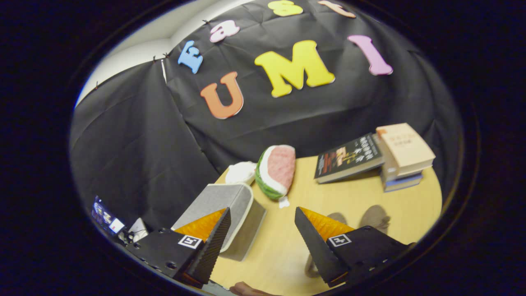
Comparing how far the watermelon-slice plush and the dark book seen at (355, 157) are from the camera, the farther is the watermelon-slice plush.
From the image, the width of the watermelon-slice plush is estimated at 14.6 centimeters.
The actual distance between the dark book seen at (355, 157) and the grey fabric storage box seen at (232, 191) is close to 43.0 centimeters.
The grey fabric storage box has a depth from the camera of 36.6 centimeters.
